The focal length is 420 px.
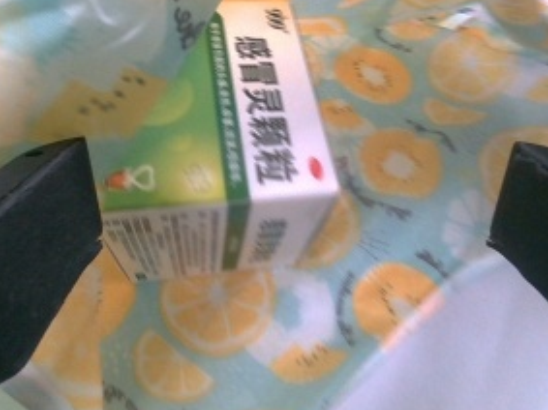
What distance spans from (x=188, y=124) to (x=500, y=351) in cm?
17.0

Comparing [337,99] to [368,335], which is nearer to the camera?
[368,335]

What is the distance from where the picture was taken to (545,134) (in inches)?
8.79

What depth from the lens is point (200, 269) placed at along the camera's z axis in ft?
0.592

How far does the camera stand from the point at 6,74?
8.6 centimetres

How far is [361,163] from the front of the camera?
0.224 metres

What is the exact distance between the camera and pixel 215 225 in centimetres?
13.8

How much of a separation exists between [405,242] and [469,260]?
3.2cm

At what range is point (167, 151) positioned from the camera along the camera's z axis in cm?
12.9

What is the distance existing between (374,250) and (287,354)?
0.064m

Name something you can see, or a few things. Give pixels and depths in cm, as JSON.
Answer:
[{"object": "green-and-white medicine box", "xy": [244, 146], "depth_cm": 13.3}]

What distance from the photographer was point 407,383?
18.0 centimetres

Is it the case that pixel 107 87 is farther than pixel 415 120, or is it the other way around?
pixel 415 120

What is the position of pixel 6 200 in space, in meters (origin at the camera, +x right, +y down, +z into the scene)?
(-0.041, -0.001, 0.064)

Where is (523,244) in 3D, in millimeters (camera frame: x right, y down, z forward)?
(48, 8, 81)

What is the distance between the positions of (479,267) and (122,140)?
17.6 centimetres

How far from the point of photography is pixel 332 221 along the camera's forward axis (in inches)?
8.10

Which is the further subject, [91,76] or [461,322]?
[461,322]
